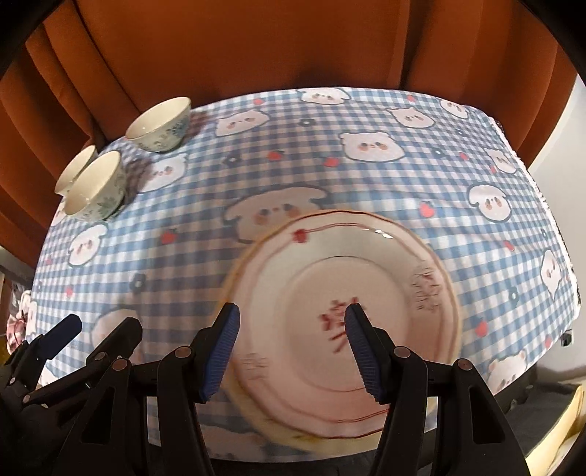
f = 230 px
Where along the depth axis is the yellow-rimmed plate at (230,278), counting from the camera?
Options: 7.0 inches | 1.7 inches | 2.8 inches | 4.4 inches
7.0 inches
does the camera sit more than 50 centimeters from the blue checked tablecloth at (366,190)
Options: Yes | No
No
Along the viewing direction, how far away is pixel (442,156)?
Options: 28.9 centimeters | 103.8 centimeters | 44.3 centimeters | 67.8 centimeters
28.9 centimeters
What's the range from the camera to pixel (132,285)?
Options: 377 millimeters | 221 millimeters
221 millimeters
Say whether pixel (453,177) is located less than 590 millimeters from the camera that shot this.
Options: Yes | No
Yes
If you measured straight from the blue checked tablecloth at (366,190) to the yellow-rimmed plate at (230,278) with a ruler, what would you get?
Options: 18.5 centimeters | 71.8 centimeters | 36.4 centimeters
18.5 centimeters
